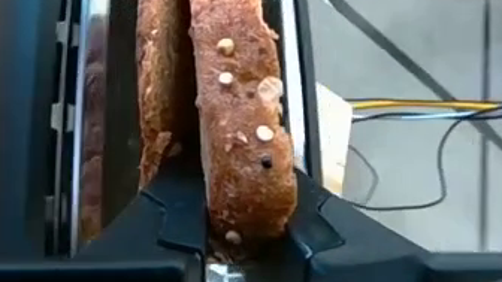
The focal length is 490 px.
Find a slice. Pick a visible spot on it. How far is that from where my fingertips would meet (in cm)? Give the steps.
Where the fingertips would meet: at (231, 159), depth: about 10.9 cm
Slice: at (244, 139), depth: about 7.4 cm
Forward = object depth - fingertip depth = 7.4 - 10.9 = -3.5 cm
Right of the fingertips: about -0.1 cm
Down from the fingertips: about -0.9 cm
Distance = sqrt(forward^2 + right^2 + down^2) = sqrt((-3.5)^2 + (-0.1)^2 + (-0.9)^2) = 3.6 cm
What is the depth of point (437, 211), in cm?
213.8
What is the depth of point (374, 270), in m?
0.044
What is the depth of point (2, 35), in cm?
15.2
